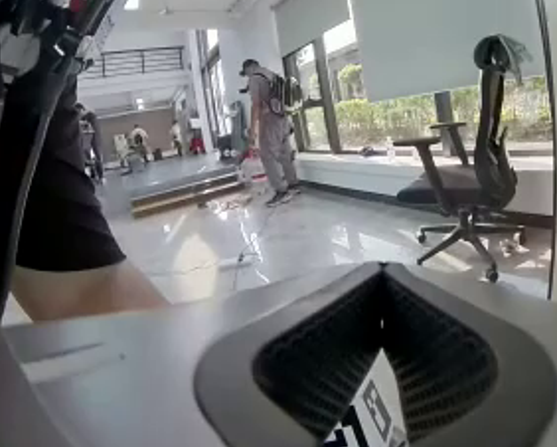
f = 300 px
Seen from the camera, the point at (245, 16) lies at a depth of 4.28 m.
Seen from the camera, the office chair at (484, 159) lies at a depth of 1.21 m.
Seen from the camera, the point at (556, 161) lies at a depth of 0.77 m.
